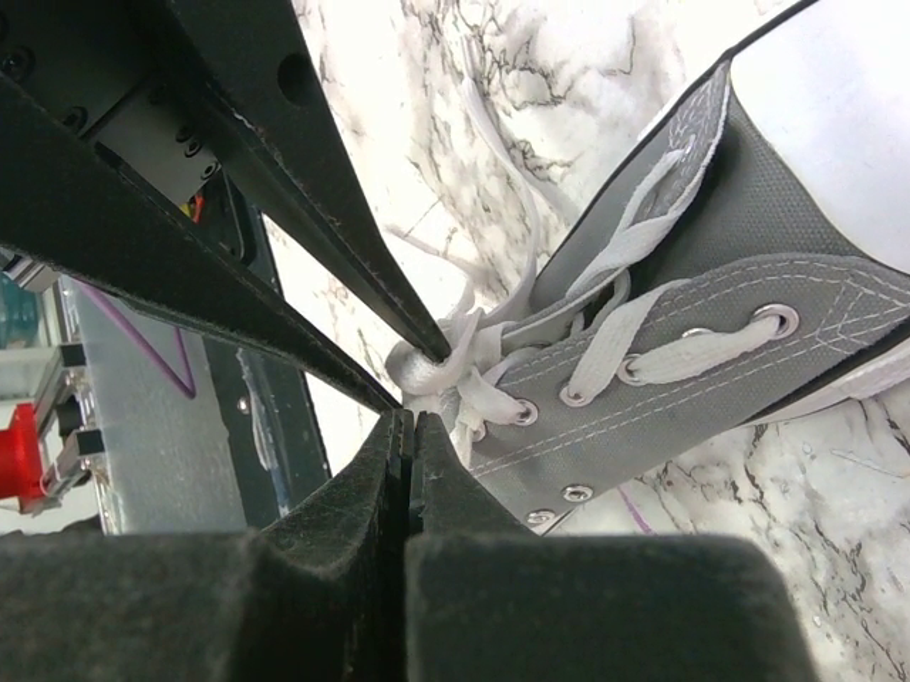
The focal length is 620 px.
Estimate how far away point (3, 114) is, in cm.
7.8
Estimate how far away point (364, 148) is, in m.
0.313
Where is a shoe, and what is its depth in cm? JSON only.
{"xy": [796, 252], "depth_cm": 13.0}
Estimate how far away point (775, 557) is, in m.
0.181
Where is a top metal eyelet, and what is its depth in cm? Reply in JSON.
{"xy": [779, 311], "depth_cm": 13.2}
